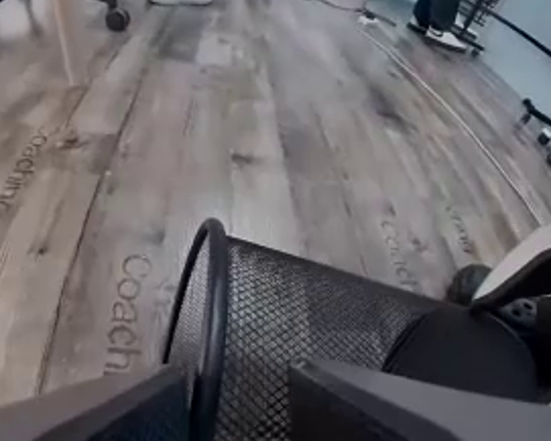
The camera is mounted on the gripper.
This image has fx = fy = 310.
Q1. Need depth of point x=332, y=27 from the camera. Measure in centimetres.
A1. About 129.6 centimetres.

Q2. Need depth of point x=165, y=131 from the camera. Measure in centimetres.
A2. About 51.2 centimetres.

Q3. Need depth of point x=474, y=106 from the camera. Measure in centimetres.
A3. About 123.5 centimetres.

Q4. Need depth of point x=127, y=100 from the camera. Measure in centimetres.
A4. About 53.4 centimetres.

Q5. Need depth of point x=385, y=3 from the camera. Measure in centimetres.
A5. About 251.8 centimetres.

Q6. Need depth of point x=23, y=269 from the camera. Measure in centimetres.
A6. About 28.9 centimetres.

